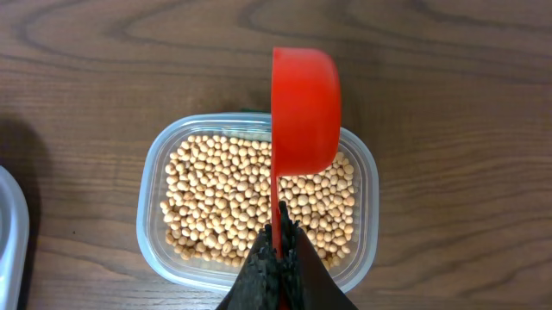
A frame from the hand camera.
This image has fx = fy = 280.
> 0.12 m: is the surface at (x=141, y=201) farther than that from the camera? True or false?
True.
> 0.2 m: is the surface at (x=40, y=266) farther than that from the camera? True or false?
True.
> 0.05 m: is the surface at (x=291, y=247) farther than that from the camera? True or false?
True.
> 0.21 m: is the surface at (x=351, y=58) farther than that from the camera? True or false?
True.
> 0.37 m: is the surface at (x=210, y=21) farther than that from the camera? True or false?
False.
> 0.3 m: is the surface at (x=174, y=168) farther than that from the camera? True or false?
False.
